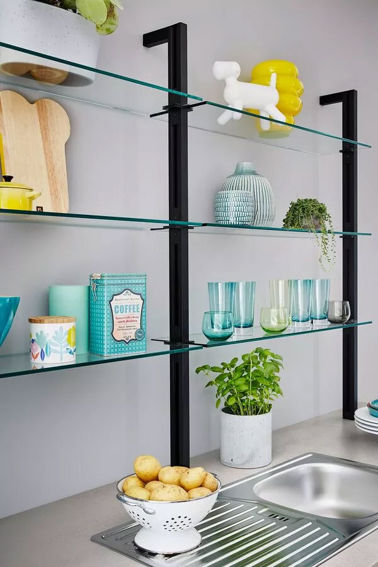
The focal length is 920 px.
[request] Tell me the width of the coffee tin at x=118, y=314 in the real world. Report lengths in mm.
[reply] 132 millimeters
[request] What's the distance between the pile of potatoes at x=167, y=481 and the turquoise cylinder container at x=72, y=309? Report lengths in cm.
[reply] 47 centimeters
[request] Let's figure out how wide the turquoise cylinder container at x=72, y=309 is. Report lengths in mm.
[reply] 95 millimeters
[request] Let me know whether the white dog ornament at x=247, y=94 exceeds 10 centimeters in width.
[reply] yes
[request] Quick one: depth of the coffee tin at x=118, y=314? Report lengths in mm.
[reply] 2177 millimeters
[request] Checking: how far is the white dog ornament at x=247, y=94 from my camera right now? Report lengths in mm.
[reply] 2605 millimeters
